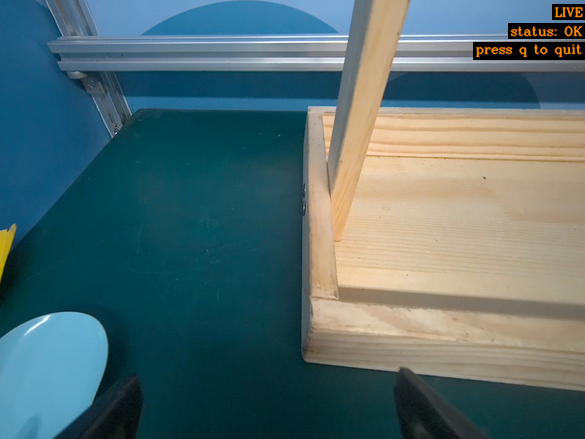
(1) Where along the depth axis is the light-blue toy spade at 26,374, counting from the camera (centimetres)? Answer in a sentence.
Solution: From the viewpoint of this photo, the light-blue toy spade at 26,374 is 15.4 centimeters away.
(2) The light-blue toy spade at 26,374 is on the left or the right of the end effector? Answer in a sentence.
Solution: Relative to the gripper, the light-blue toy spade at 26,374 is on the left.
